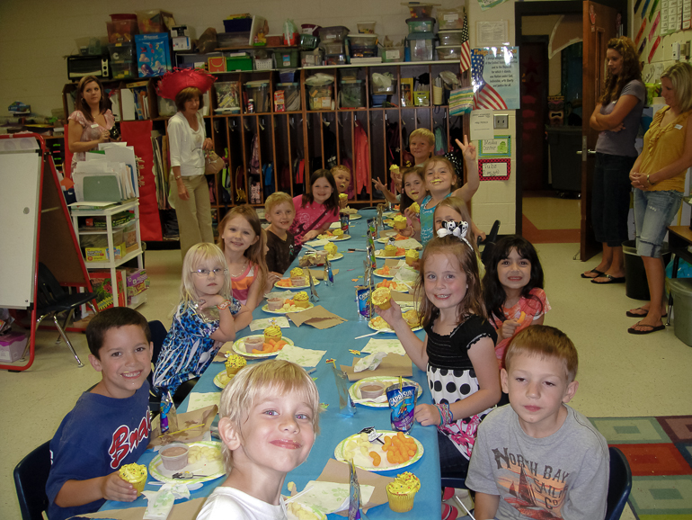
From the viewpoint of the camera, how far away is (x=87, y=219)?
16.4ft

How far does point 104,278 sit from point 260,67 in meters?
3.50

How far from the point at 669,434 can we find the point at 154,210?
6.09m

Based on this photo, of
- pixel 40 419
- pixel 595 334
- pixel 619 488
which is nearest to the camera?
pixel 619 488

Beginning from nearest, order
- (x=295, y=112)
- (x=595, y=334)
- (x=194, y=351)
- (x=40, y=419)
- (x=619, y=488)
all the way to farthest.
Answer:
(x=619, y=488) < (x=194, y=351) < (x=40, y=419) < (x=595, y=334) < (x=295, y=112)

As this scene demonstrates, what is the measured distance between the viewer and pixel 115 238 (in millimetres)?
5117

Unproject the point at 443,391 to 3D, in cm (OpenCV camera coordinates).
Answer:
(34, 46, 207)

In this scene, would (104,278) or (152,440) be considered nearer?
(152,440)

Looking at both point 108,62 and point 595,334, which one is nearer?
point 595,334

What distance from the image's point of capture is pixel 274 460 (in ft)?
3.86

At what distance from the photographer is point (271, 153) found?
8125 mm

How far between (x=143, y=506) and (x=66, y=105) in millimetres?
7294

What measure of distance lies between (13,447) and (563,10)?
21.9ft

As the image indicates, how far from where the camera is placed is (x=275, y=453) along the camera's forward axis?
3.86 feet

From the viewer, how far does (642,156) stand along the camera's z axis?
4617 mm

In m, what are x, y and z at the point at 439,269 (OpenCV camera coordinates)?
(0.33, 0.03, 2.08)

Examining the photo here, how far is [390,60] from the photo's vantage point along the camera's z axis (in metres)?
7.14

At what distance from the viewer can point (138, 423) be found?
1.94 meters

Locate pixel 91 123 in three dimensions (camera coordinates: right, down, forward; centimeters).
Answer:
(-242, -129, 565)

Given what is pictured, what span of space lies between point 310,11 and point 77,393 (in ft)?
18.6

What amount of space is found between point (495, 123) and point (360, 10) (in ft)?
7.54

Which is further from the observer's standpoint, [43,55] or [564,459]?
[43,55]

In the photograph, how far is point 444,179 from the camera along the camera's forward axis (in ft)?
12.6
